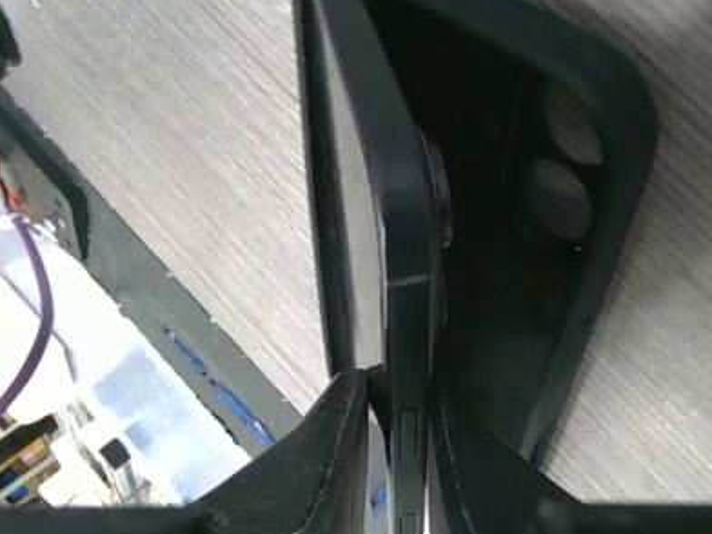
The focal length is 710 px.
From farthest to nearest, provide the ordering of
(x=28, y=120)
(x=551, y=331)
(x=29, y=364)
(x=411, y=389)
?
(x=29, y=364)
(x=28, y=120)
(x=551, y=331)
(x=411, y=389)

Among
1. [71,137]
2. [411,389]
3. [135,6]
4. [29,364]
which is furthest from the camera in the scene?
[29,364]

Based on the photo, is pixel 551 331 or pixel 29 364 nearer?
pixel 551 331

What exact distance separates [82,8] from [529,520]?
224 mm

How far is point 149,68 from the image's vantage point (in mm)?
225

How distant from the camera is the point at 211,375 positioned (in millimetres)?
371

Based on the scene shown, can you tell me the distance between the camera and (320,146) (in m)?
0.154

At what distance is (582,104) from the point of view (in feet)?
0.329

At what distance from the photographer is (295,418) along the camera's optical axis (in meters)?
0.318

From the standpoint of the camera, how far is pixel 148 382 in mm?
489

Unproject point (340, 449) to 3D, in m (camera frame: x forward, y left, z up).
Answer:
(0.096, 0.002, -0.025)

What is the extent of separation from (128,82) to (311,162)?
0.363 feet

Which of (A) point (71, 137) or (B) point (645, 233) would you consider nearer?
(B) point (645, 233)

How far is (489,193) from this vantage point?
0.128 metres

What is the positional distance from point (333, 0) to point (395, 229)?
0.051 m

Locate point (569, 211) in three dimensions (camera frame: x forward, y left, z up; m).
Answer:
(0.117, -0.036, 0.009)

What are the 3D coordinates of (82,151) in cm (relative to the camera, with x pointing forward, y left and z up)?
(32.0, 11.8, 5.0)

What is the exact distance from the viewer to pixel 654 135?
10.6 centimetres

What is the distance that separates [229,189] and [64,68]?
9.7 cm

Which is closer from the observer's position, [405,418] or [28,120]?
[405,418]

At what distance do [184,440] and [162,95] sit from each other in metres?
0.347

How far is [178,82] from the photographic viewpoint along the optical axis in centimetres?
21.7

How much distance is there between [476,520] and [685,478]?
0.101 metres
